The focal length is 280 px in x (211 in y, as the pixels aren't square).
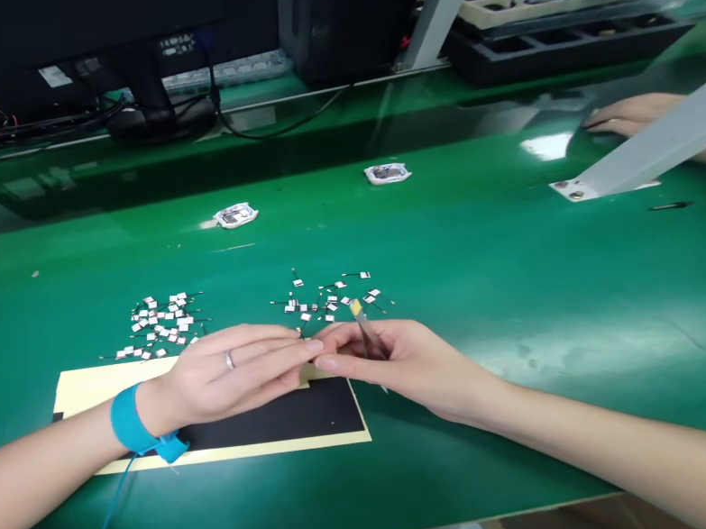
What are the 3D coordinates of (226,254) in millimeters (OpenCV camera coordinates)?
(-142, -18, 302)

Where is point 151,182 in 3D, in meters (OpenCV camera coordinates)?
(-0.436, -0.252, 0.544)

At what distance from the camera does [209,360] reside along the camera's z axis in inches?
5.29

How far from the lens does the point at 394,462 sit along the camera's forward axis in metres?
0.207

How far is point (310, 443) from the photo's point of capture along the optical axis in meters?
0.199

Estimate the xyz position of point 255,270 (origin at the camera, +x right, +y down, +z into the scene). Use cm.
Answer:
(-10.4, 0.7, 29.4)

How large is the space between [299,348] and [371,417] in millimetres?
141

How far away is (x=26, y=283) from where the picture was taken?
0.227 m

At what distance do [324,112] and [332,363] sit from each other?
0.499 metres

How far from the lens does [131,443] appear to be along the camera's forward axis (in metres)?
0.131

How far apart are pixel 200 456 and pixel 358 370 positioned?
0.162m

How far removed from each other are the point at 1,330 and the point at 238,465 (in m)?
0.309

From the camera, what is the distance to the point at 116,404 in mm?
139

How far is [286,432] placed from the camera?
20.0 cm

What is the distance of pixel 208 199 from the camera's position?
352 mm

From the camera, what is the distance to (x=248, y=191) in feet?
1.223
